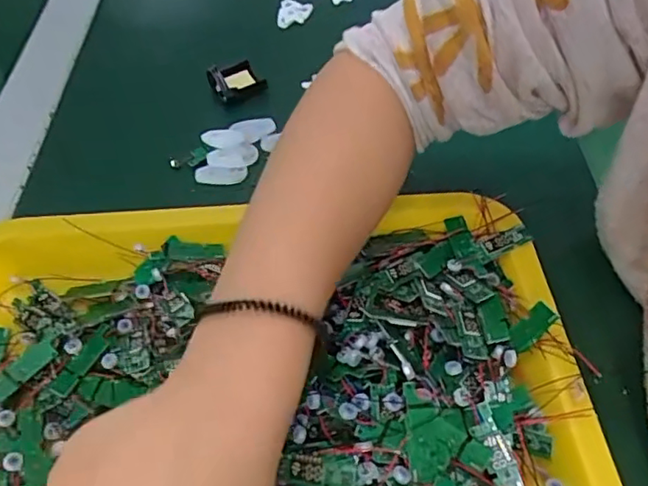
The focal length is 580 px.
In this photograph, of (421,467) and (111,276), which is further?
(111,276)

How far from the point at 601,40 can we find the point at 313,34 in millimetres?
598

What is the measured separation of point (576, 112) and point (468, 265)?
0.098m

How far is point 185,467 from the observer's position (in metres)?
0.199

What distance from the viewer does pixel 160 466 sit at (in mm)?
199

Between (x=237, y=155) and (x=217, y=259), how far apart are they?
100 millimetres

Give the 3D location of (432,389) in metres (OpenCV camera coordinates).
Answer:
(0.051, 0.068, 0.271)

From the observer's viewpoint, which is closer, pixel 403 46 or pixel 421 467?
pixel 421 467

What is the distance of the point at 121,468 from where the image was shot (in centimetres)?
20.2

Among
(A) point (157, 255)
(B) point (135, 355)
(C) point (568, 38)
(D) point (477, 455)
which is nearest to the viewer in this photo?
(C) point (568, 38)

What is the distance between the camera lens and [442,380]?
0.281 metres

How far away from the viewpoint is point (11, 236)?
1.112 feet

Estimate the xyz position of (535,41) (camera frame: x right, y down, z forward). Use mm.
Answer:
(85, -81, 233)

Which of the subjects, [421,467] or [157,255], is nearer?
[421,467]

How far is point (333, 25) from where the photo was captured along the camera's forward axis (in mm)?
798

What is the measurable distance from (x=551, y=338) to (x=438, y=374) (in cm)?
5.8

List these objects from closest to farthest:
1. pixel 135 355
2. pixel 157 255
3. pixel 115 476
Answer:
pixel 115 476, pixel 135 355, pixel 157 255

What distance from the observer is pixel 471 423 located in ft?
0.883

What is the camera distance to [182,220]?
34.7 cm

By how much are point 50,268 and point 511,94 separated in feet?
0.909

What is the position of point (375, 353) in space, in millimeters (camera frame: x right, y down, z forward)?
(25, 52, 275)

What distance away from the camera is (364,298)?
297 millimetres
